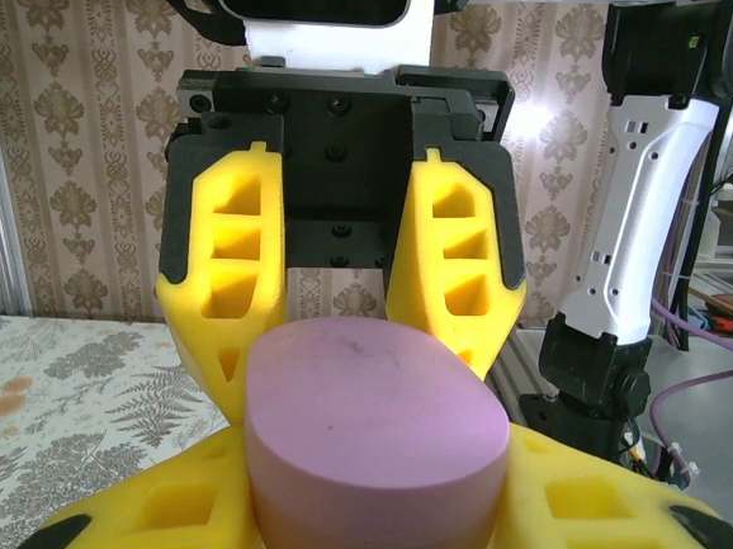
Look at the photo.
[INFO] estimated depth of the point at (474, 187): 0.119 metres.
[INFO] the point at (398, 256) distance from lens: 0.127 metres.
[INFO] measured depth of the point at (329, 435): 0.066 metres.
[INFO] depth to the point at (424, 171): 0.119 metres.
